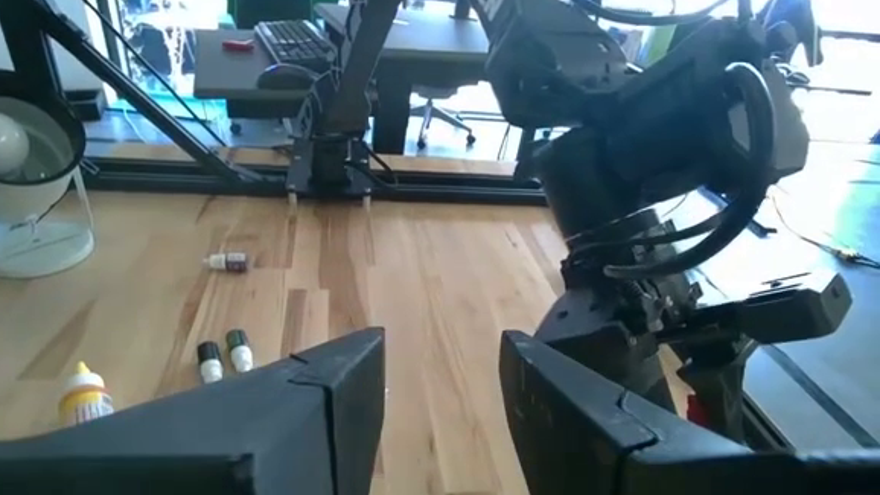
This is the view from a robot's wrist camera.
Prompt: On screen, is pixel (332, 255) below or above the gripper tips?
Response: Above

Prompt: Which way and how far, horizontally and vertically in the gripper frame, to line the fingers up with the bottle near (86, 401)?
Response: Left: 24.4 cm, down: 16.6 cm

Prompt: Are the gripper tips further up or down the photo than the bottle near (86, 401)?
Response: Up

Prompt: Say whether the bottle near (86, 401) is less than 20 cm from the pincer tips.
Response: No

